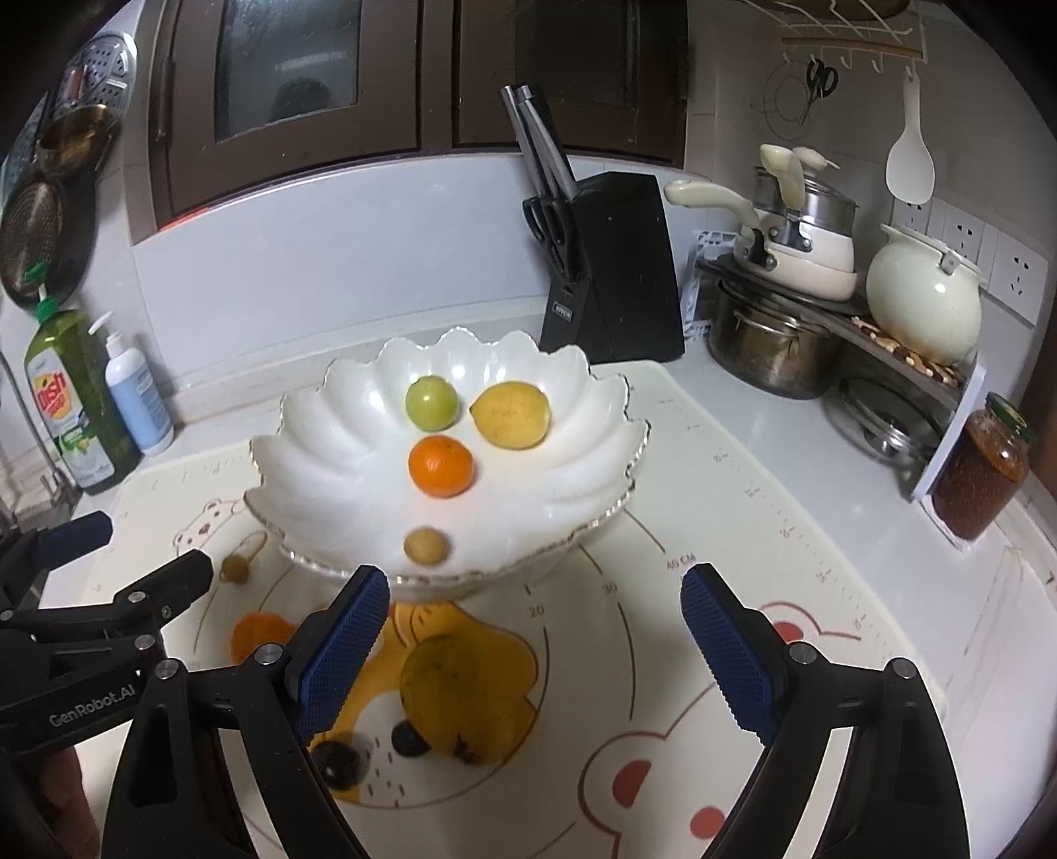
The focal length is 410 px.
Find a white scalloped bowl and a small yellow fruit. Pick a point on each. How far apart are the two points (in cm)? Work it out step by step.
White scalloped bowl: pixel (339, 496), depth ≈ 29.3 cm
Small yellow fruit: pixel (512, 413), depth ≈ 31.1 cm
Difference in the image plane ≈ 15.0 cm
Depth difference = 31.1 − 29.3 = 1.8 cm
Total distance = √(difference in the image plane² + depth difference²) = √(15.0² + 1.8²) = 15.1 cm
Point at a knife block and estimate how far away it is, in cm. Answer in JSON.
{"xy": [618, 308], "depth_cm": 41.8}
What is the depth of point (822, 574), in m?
0.25
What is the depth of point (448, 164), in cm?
36.3
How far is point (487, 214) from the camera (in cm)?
41.6
